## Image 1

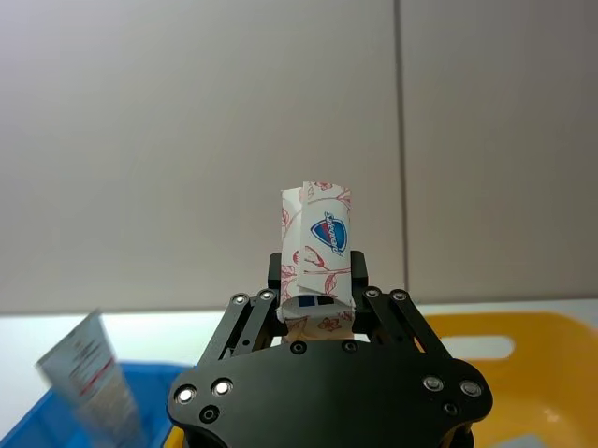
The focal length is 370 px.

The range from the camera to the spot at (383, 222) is 53 centimeters.
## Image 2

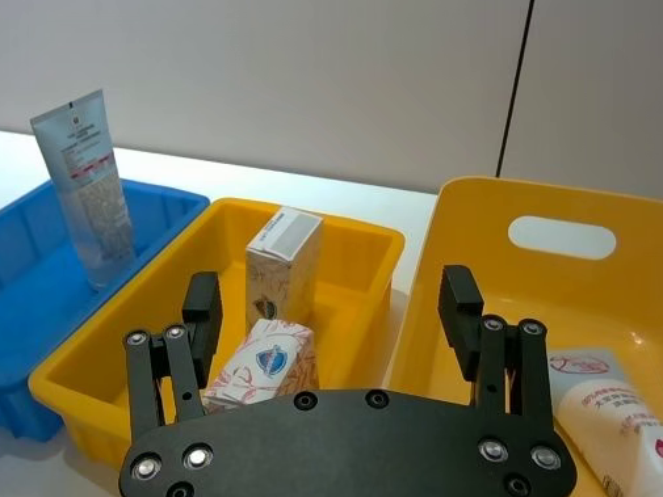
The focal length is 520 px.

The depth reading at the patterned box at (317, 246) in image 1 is 14 centimeters.
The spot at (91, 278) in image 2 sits 45 centimeters from the camera.
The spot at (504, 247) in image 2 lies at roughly 45 centimeters from the camera.
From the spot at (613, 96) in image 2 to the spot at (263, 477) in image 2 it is 54 centimeters.
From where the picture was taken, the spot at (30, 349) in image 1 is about 59 centimeters away.
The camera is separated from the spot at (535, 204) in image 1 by 49 centimeters.
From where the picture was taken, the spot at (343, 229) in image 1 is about 15 centimeters away.
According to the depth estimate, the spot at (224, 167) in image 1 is 51 centimeters from the camera.
